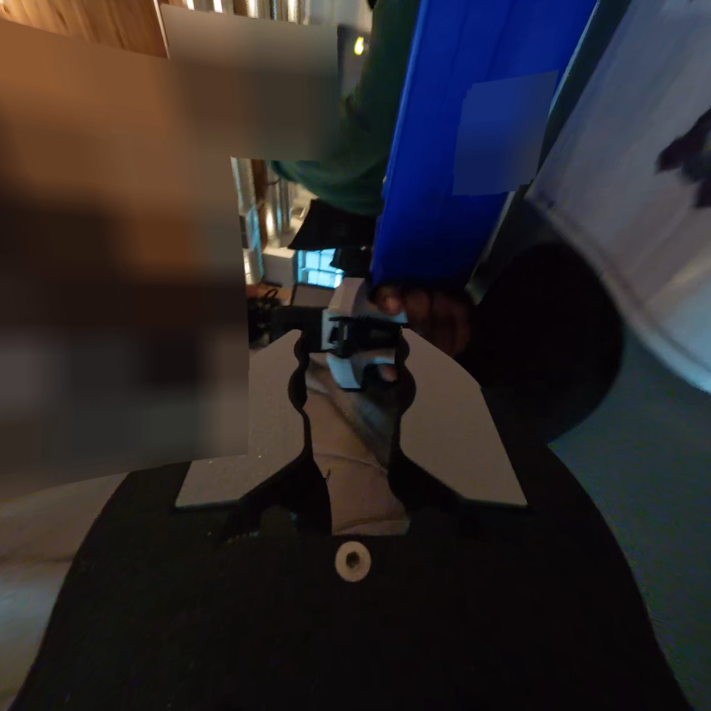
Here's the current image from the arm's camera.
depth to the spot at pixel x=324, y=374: 31.0 cm
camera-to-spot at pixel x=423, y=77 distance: 20.1 cm
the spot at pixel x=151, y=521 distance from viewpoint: 5.8 cm
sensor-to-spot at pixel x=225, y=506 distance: 6.1 cm
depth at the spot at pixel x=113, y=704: 3.6 cm
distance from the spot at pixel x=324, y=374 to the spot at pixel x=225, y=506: 24.9 cm
